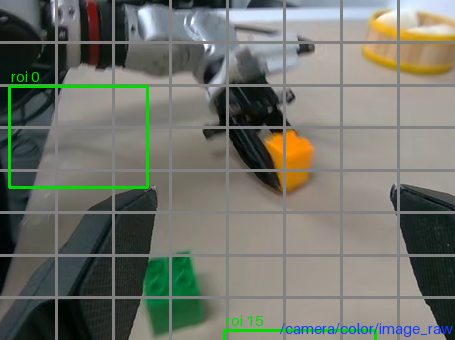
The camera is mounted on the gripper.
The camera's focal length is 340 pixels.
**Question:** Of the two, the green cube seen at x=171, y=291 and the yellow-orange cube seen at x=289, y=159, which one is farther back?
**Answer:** yellow-orange cube

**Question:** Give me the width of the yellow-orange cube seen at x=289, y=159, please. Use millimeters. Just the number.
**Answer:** 35

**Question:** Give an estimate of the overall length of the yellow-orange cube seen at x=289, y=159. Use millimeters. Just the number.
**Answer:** 51

